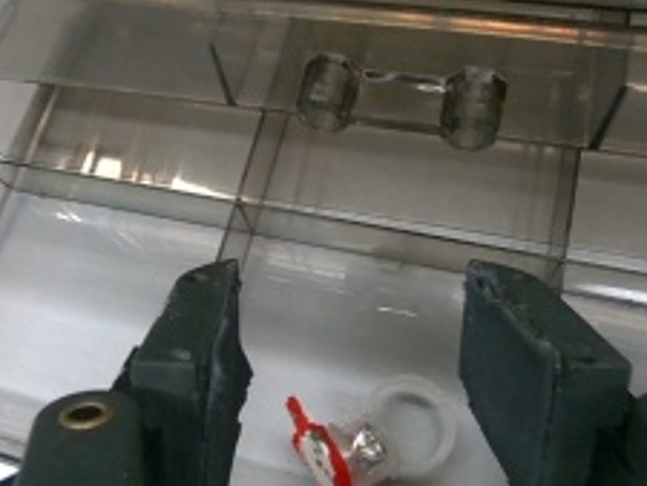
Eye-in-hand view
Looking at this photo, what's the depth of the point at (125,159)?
It's about 173 mm away.
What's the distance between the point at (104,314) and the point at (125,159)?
Close to 45 mm.
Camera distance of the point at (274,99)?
Its depth is about 125 mm.
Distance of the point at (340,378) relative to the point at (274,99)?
I'd say 63 mm.
